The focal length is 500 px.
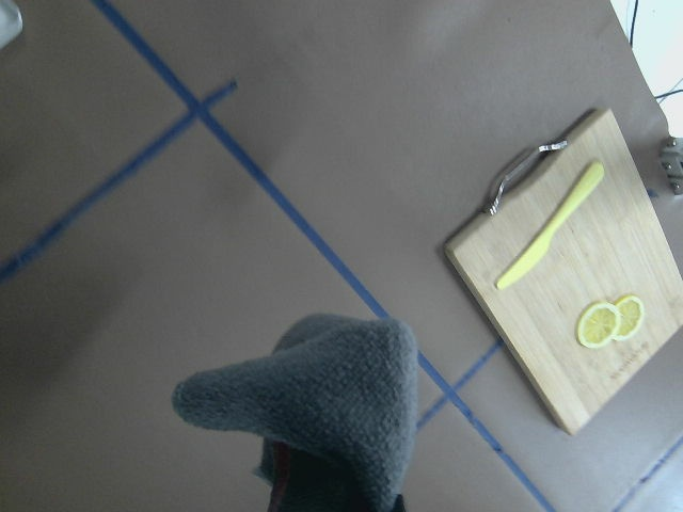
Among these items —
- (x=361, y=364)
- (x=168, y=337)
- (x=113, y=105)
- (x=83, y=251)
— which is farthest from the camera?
(x=168, y=337)

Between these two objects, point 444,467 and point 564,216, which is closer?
point 564,216

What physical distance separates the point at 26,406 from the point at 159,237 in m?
0.187

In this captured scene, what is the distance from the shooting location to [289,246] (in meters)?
0.461

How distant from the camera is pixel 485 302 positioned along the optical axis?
53.7 centimetres

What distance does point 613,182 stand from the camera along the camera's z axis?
21.48 inches

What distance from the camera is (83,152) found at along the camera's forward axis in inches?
14.93

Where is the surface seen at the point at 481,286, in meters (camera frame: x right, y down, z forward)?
(0.149, 0.029, 0.528)

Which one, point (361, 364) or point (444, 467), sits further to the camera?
point (444, 467)

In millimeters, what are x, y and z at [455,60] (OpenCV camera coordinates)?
(105, -184, 459)

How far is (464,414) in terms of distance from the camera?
595 mm

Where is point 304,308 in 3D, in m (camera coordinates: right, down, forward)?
(-0.036, 0.049, 0.484)

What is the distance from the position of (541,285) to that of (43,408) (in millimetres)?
509

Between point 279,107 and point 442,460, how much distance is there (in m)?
0.456

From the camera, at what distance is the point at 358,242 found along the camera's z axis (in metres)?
0.482

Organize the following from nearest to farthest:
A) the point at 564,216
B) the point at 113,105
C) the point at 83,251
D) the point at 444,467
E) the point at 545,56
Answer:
the point at 113,105, the point at 83,251, the point at 545,56, the point at 564,216, the point at 444,467

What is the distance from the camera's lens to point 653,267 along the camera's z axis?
615 millimetres

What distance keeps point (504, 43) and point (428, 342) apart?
0.312m

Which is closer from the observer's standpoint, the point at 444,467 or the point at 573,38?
the point at 573,38

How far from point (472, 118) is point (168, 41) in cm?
28.0

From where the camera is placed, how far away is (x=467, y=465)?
0.627 metres

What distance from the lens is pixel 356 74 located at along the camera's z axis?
1.421 feet

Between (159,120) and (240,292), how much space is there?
0.164 metres
